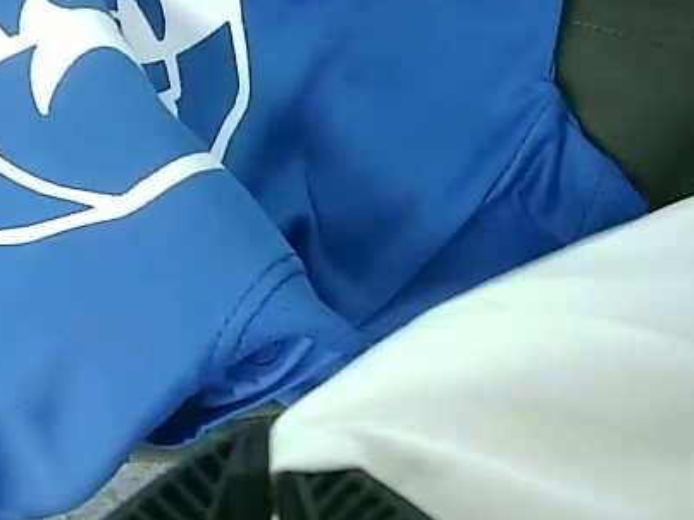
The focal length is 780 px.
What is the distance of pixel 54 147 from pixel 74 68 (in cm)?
1.9

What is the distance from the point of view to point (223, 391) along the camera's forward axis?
19.8cm

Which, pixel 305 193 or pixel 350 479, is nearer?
pixel 350 479

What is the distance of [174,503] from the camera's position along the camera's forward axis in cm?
10.6

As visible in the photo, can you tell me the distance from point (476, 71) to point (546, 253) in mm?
56

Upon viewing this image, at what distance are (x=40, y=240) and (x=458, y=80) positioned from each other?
12.1cm

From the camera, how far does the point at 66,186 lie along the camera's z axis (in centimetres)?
16.9

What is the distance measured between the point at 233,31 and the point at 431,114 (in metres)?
0.06

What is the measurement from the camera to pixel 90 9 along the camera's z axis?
18.6 cm

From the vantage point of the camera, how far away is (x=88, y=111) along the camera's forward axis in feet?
0.57

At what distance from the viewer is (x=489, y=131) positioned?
0.731ft

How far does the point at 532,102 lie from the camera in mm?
225

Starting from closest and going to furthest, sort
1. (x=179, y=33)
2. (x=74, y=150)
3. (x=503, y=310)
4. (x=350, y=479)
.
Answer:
(x=350, y=479) → (x=503, y=310) → (x=74, y=150) → (x=179, y=33)

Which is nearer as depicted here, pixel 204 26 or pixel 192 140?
pixel 192 140

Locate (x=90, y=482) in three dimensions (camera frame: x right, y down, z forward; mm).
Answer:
(-63, 54, 184)

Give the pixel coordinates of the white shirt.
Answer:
(596,403)

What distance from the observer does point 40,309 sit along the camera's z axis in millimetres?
174

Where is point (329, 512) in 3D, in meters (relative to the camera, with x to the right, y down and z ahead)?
(-0.002, 0.035, 0.106)
